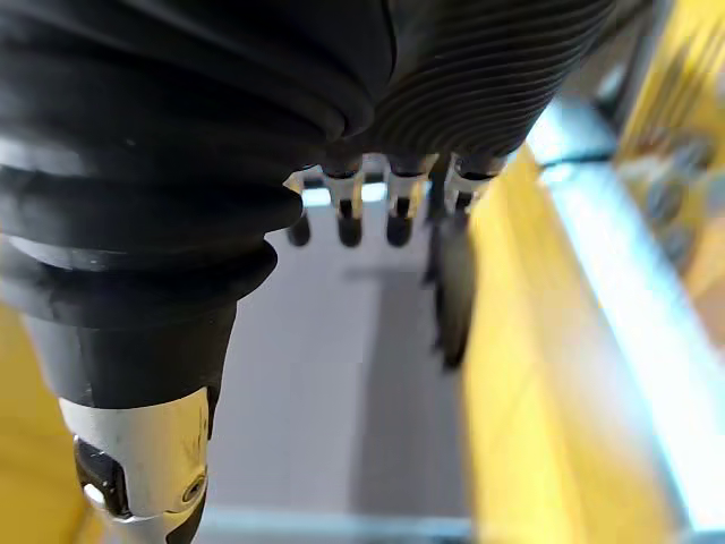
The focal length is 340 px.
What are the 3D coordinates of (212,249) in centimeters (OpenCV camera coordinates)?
(-2.6, -0.7, 6.1)

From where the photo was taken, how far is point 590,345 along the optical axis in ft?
0.974

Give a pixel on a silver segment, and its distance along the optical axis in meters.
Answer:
(137,449), 0.072 meters

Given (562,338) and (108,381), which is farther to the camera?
(562,338)

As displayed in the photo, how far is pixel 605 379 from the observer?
0.915ft

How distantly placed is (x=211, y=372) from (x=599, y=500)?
270 mm

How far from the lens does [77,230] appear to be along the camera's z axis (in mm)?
46

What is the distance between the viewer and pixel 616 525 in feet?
0.706

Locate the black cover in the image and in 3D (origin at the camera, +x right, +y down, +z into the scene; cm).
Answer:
(204, 135), at (-2.1, -2.1, 4.6)

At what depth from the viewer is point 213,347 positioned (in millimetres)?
72

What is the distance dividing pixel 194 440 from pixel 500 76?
103 millimetres

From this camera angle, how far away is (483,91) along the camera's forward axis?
0.070 meters

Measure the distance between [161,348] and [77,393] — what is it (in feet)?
0.059

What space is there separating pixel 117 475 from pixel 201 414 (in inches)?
0.79

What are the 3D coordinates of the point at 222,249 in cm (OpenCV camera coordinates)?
(-2.5, -0.7, 6.3)

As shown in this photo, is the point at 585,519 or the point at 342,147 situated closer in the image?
the point at 342,147

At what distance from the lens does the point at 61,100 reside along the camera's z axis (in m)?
0.037

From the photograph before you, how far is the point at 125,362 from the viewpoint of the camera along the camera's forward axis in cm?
6.2

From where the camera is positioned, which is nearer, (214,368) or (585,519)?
(214,368)
